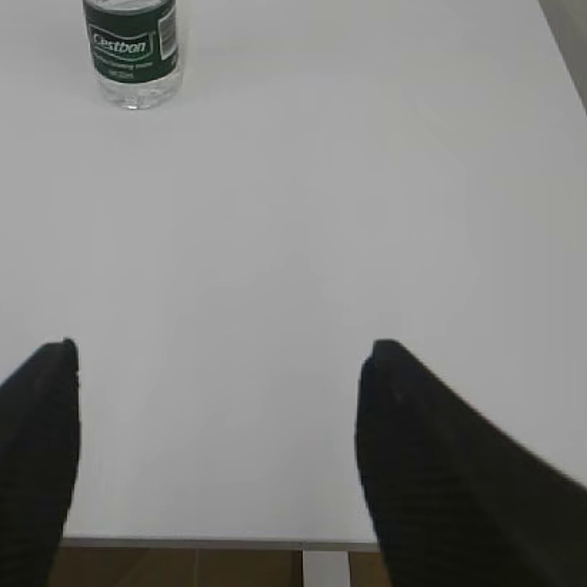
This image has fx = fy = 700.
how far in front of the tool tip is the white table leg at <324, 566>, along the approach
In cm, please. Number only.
12.5
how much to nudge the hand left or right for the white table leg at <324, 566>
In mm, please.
52 to the right
